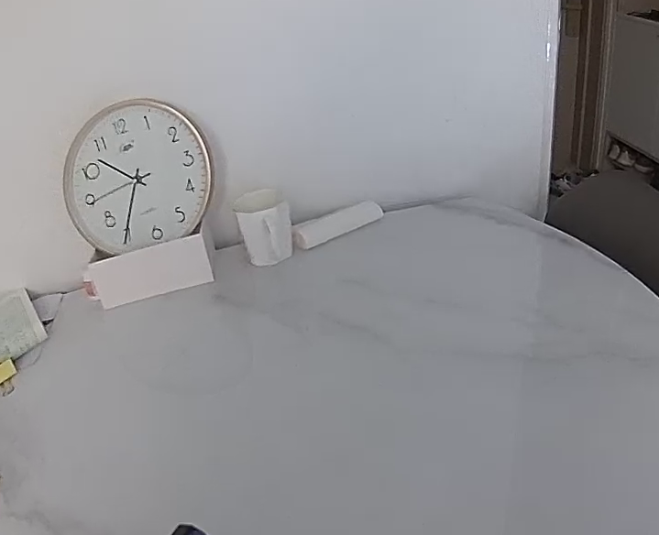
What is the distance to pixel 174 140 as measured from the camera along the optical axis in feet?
2.70

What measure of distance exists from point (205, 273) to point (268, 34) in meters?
0.37

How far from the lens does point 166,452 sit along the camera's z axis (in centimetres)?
57.4

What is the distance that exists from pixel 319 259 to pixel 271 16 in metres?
0.39

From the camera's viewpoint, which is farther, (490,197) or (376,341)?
(490,197)

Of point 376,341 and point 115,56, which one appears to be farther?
point 115,56

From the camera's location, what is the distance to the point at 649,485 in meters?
0.43

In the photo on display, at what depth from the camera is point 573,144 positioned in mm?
2772

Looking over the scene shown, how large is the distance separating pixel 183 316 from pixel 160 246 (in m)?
0.11

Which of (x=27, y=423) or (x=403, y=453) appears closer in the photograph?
(x=403, y=453)

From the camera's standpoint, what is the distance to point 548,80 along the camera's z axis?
93.7cm

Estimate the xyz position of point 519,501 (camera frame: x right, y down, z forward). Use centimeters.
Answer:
(16.7, 20.7, 45.1)

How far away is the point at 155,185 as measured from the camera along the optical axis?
844mm

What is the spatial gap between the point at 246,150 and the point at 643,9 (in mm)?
2305

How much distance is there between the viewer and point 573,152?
9.162 ft

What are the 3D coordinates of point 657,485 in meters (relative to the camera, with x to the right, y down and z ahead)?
(0.304, 0.196, 0.433)

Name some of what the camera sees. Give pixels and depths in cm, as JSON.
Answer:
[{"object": "white mug", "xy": [264, 226], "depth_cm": 83.9}, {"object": "round white marble table", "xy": [361, 447], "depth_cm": 53.7}, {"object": "paper roll", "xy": [338, 223], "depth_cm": 92.0}, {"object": "pink box", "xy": [149, 273], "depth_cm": 83.6}, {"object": "clock", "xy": [137, 176], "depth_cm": 83.9}]

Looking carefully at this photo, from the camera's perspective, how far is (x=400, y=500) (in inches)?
18.74
